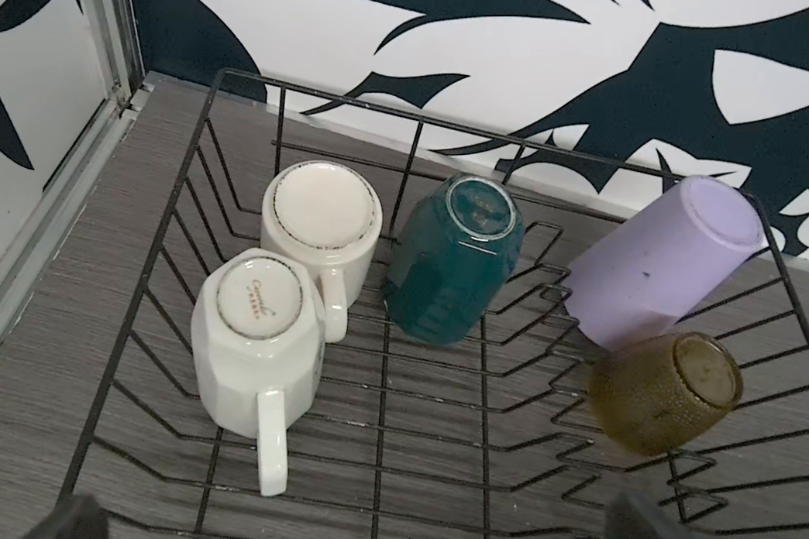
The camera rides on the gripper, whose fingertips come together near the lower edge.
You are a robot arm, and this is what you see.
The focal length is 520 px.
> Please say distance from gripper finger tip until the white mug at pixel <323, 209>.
Around 25 centimeters, I'd say.
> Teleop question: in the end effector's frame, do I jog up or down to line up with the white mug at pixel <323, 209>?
It's down in the gripper's frame.
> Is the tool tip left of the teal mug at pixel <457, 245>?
Yes.
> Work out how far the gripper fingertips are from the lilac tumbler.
Distance is 35 centimeters.
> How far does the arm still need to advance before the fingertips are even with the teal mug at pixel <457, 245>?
22 centimeters or so.
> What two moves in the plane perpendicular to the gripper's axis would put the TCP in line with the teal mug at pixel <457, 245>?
Go 7 centimeters to the right and 6 centimeters down.
